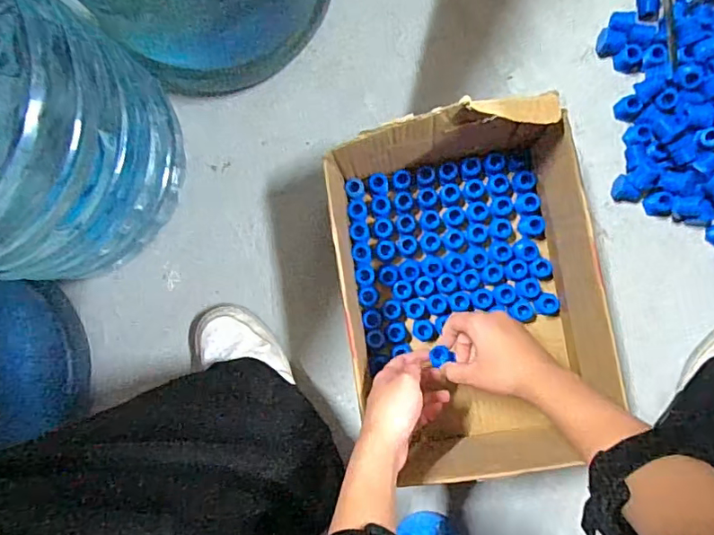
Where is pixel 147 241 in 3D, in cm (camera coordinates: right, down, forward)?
(-23.8, -2.9, 58.1)

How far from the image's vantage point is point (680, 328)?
54.3 centimetres

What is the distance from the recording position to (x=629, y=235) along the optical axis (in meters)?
0.552

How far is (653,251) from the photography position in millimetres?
551

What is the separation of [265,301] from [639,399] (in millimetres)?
411

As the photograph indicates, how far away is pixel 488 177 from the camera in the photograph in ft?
1.774

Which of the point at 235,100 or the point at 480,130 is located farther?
the point at 235,100

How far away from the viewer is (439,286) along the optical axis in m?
0.546

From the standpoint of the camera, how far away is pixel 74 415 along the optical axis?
21.59 inches

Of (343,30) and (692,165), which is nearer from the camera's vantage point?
(692,165)

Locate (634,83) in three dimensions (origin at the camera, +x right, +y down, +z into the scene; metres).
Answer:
(0.286, -0.191, 0.539)

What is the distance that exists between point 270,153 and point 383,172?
0.134 m

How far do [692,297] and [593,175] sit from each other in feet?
0.535

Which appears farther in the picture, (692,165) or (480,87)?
(480,87)

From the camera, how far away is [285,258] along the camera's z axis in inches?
22.88

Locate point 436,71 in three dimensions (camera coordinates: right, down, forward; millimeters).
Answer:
(87, -217, 573)

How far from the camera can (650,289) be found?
549 millimetres

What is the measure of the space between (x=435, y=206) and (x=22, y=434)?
0.468 m

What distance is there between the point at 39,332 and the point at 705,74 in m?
0.715

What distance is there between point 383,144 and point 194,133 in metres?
0.233

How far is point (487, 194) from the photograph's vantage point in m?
0.543
